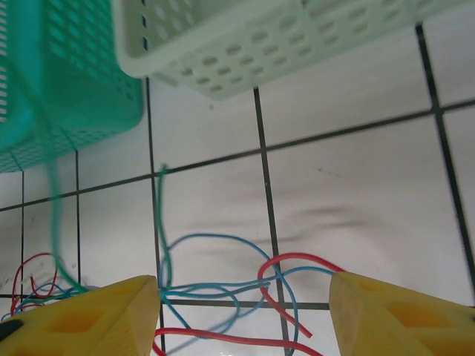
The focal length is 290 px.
lateral gap from the fingertips to the teal basket at (56, 42) = Left 10.1 cm
the white basket at (221, 48) horizontal offset from tool tip = Left 1.0 cm
the white basket at (221, 48) ahead of fingertips along the gripper's pointing direction = 9.1 cm
Vertical gripper aim correction toward the white basket at (221, 48) (wrist cam) = Up
the teal basket at (56, 42) distance along gripper axis = 10.8 cm
wrist-cam vertical offset from the gripper's centerline to the teal basket at (56, 42) = Up 6.9 cm
